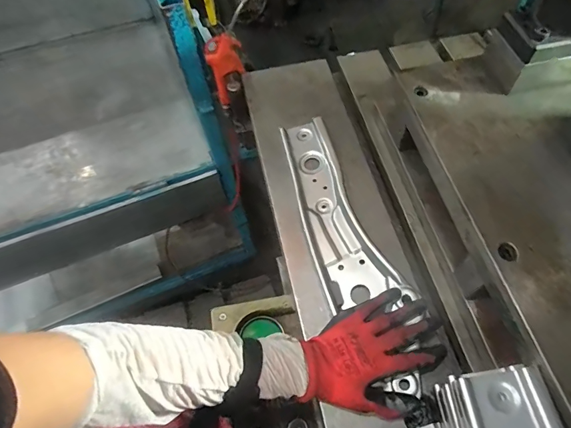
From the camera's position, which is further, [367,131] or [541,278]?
[367,131]

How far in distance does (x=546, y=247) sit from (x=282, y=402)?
1.344 feet

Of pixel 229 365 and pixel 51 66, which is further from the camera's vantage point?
pixel 51 66

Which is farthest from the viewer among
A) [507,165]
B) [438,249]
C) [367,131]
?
[367,131]

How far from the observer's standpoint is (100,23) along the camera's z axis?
4.034 feet

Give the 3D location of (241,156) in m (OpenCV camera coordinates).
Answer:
(-0.106, -0.142, 0.933)

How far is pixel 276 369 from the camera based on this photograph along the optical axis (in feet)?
1.317

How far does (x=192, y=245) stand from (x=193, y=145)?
573 millimetres

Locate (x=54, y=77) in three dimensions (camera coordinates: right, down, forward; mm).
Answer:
(-651, -388, 1124)

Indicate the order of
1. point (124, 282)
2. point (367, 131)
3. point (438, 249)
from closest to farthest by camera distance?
point (438, 249) → point (367, 131) → point (124, 282)

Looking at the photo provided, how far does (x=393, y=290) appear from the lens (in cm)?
46.2

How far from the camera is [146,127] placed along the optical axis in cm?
104.3

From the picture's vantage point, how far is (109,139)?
99.4cm

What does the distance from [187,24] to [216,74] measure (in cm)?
10.4

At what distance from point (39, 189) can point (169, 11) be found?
60.1 cm

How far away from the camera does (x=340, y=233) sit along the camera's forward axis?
21.03 inches

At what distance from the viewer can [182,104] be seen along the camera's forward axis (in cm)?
107.7

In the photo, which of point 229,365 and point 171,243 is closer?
point 229,365

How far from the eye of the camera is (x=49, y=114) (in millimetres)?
1072

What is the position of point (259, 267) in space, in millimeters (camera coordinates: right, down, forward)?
(-96, 202, 1434)

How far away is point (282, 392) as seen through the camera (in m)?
0.397

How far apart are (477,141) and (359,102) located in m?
0.273

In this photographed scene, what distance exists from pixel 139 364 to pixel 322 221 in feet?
0.980
